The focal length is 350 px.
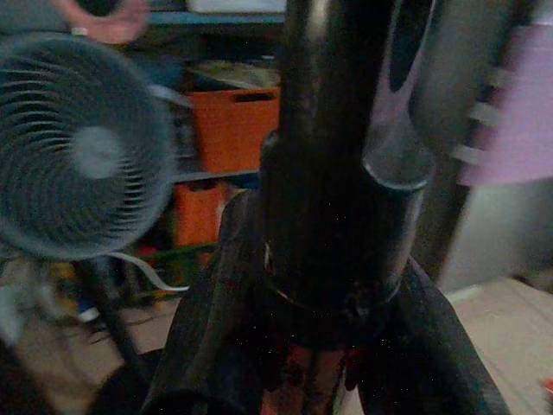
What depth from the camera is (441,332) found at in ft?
0.192

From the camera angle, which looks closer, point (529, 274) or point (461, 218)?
point (461, 218)

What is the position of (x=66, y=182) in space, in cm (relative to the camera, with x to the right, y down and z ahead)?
(-24.4, -2.6, 40.3)

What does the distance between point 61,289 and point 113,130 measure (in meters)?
0.660

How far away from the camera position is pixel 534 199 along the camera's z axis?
0.932 metres

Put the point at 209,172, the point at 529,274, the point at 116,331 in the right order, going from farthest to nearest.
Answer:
the point at 529,274 > the point at 209,172 > the point at 116,331

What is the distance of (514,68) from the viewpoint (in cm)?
72.7

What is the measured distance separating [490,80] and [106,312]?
910 mm

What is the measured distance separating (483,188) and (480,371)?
92.2cm

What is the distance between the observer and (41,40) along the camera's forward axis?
14.17 inches

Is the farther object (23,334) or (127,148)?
(23,334)

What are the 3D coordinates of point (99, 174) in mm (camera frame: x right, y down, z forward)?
(-222, -39, 436)

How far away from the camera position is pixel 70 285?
891 mm

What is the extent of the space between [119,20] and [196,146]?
0.318 metres

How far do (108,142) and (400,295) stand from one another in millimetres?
456

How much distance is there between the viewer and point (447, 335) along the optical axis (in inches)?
2.30

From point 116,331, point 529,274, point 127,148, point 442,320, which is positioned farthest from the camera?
point 529,274

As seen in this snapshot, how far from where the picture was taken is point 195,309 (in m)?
0.060

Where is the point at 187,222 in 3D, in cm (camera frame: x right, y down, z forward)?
(-23.5, 4.3, 90.0)

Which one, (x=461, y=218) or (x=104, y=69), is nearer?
(x=104, y=69)

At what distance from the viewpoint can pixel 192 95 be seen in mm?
752

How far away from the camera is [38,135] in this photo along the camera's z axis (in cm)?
37.3

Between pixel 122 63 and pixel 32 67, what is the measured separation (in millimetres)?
104
